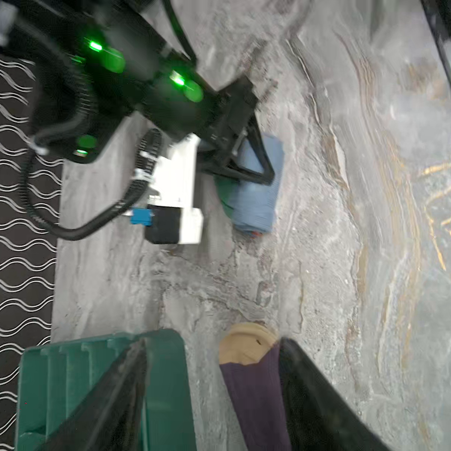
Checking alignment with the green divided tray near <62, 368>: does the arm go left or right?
Left, judging by the image.
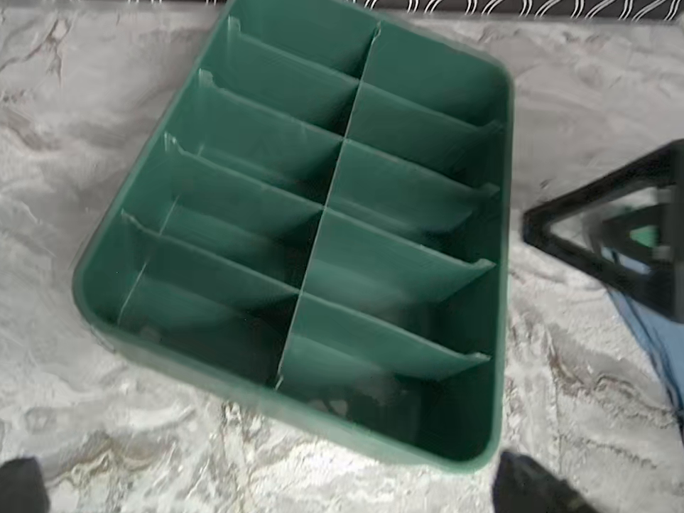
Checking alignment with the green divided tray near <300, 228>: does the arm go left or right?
Right, judging by the image.
